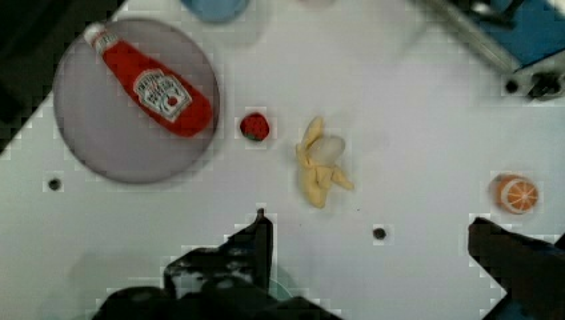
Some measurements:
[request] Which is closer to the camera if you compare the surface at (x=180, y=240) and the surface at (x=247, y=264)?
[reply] the surface at (x=247, y=264)
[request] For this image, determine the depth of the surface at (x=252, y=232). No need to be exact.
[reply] approximately 138mm
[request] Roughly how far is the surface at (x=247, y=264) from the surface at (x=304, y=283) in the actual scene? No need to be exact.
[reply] approximately 449mm
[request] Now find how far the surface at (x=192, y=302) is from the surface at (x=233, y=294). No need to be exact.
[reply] approximately 11mm
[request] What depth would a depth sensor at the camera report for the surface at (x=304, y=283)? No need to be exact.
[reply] approximately 540mm
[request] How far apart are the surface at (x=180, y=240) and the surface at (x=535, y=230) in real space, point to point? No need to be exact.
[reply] approximately 472mm
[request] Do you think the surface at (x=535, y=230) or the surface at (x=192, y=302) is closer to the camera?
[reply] the surface at (x=192, y=302)
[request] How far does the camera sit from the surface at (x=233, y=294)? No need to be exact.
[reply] approximately 97mm
